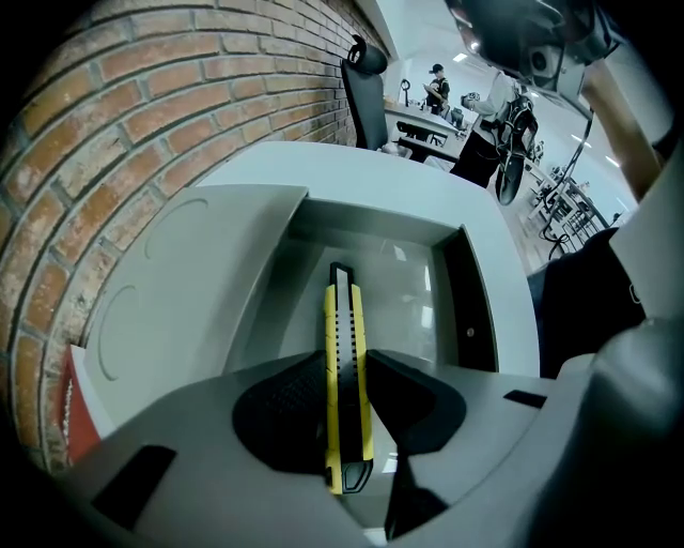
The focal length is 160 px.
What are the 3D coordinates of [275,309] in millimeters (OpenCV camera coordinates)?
(-54, 29, 121)

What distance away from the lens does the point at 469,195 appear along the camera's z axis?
246 millimetres

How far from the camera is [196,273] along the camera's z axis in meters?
0.084

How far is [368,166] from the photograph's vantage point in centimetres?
26.0

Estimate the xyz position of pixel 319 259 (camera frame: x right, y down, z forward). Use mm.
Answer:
(-23, -13, 148)

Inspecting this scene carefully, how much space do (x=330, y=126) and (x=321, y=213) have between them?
2.852ft

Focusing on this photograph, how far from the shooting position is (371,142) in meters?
0.640

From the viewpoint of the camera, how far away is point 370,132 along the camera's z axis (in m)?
0.610

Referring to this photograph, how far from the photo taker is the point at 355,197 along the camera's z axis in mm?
203

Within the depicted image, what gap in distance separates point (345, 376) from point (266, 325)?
2.70 inches

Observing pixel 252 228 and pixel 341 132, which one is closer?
pixel 252 228

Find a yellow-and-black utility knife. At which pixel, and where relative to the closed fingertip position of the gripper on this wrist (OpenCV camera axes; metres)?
[342,309], offset (-0.009, -0.028, 0.003)

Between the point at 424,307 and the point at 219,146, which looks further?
the point at 219,146

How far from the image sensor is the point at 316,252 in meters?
0.151

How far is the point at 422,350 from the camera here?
11.2cm

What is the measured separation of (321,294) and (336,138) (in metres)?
1.032

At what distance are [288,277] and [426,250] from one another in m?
0.144
